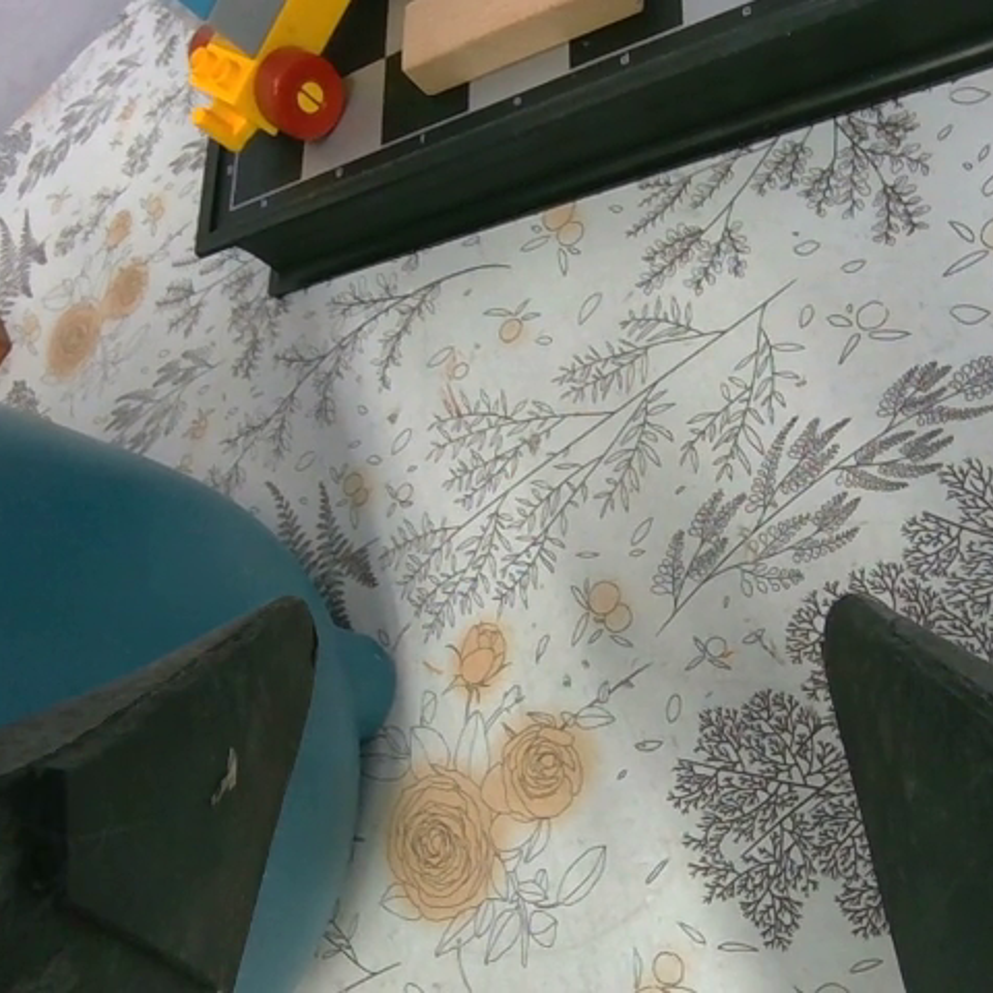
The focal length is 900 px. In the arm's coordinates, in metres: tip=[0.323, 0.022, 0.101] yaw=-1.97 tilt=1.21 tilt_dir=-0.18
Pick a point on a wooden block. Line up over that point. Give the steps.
Wooden block: at (439, 40)
Spot straight below the gripper: (760, 666)
Error right in the picture ≈ -0.071 m
Error up in the picture ≈ 0.186 m
Picture right, in the arm's axes = (cos(yaw), sin(yaw)) = (cos(-1.97), sin(-1.97)) = (-0.389, -0.921)
Picture up, in the arm's axes = (-sin(yaw), cos(yaw)) = (0.921, -0.389)
Move = error right × picture right + error up × picture up = -0.071 × (-0.389, -0.921) + 0.186 × (0.921, -0.389) = (0.199, -0.007) m
Goal = tip + move = (0.323, 0.022) + (0.199, -0.007) = (0.522, 0.015) m
Distance to move = √(0.199² + (-0.007)²) = 0.199 m
Lined up already (within 0.02 m)? 0.199 ≥ 0.02, so no
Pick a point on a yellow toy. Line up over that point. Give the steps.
Yellow toy: at (276, 92)
Spot straight below the gripper: (760, 666)
Error right in the picture ≈ -0.131 m
Error up in the picture ≈ 0.186 m
Picture right, in the arm's axes = (cos(yaw), sin(yaw)) = (cos(-1.97), sin(-1.97)) = (-0.389, -0.921)
Picture up, in the arm's axes = (-sin(yaw), cos(yaw)) = (0.921, -0.389)
Move = error right × picture right + error up × picture up = -0.131 × (-0.389, -0.921) + 0.186 × (0.921, -0.389) = (0.222, 0.048) m
Goal = tip + move = (0.323, 0.022) + (0.222, 0.048) = (0.545, 0.070) m
Distance to move = √(0.222² + 0.048²) = 0.227 m
Lined up already (within 0.02 m)? 0.227 ≥ 0.02, so no
